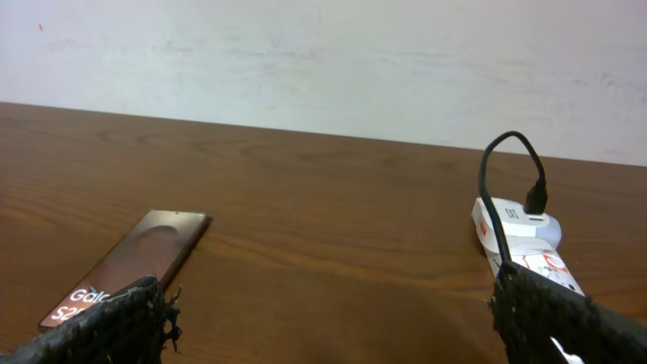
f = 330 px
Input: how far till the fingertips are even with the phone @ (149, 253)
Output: Around 19.2 centimeters to go.
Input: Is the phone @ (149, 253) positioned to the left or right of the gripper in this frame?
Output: From what I can see, left.
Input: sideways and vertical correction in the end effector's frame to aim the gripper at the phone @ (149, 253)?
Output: It's 17.2 centimeters to the left and 13.0 centimeters down.
